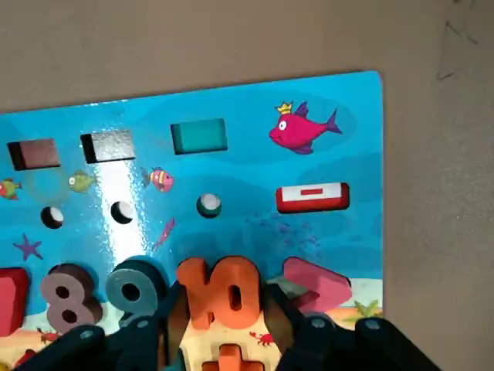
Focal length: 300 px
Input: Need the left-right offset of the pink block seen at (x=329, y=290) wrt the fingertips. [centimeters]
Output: 4.9 cm to the right.
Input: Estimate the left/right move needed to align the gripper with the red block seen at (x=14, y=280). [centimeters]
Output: 11.9 cm to the left.
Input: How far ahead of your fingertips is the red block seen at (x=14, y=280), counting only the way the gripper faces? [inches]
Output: 0.2 in.
